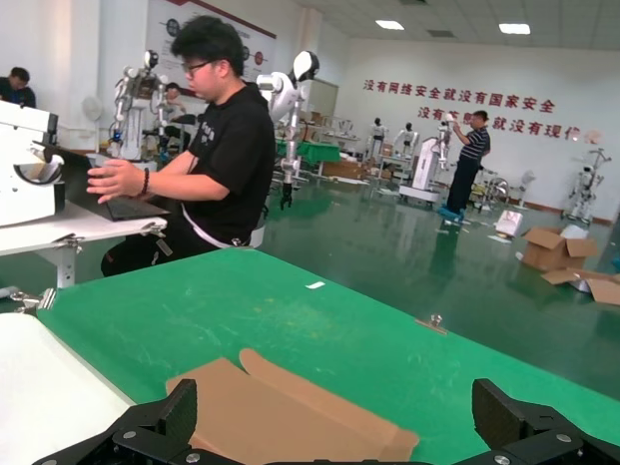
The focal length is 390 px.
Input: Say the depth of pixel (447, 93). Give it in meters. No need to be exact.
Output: roughly 6.20 m
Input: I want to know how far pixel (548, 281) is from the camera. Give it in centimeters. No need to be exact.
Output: roughly 326 cm
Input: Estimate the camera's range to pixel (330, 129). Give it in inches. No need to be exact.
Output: roughly 267 in
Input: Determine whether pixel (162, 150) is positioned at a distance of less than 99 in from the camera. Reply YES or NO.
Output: NO
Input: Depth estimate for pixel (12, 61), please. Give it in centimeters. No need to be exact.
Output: roughly 421 cm
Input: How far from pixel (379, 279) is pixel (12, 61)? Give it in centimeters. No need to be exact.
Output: roughly 455 cm
